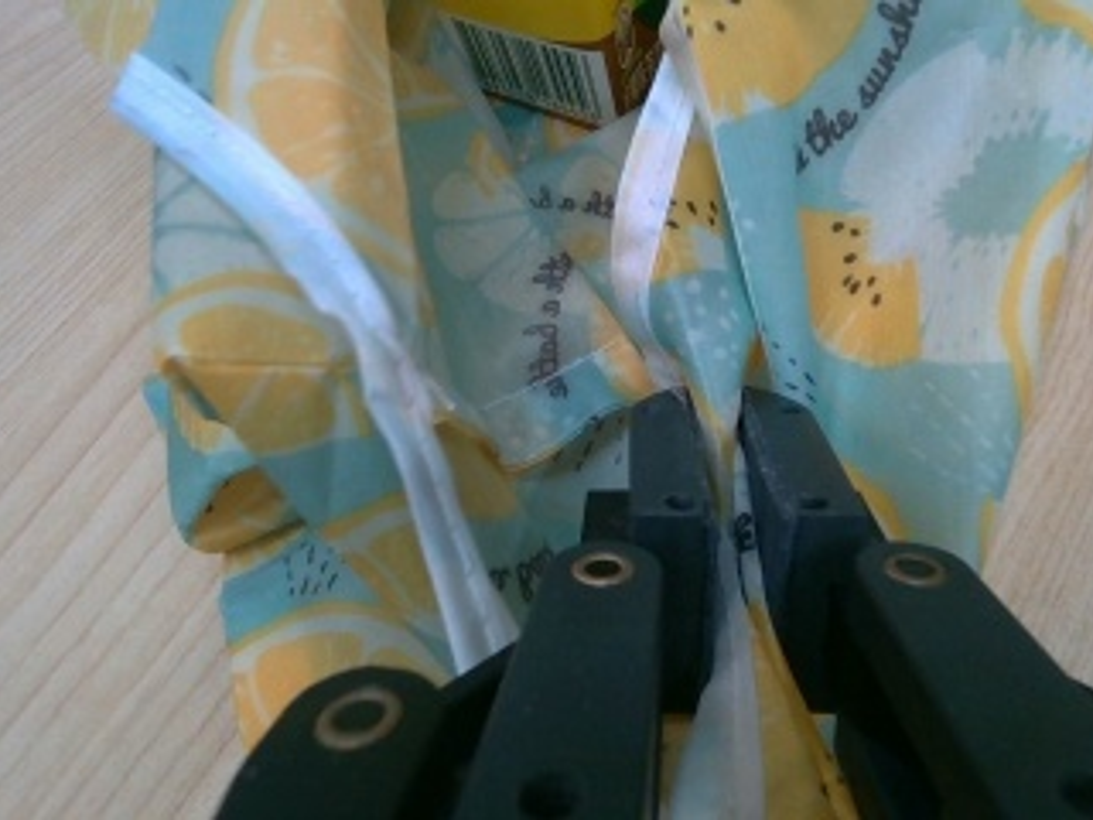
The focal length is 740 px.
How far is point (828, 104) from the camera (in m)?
0.125
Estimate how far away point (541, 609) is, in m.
0.066
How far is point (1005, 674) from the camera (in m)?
0.056
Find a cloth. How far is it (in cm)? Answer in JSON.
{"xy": [455, 268], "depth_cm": 12.9}
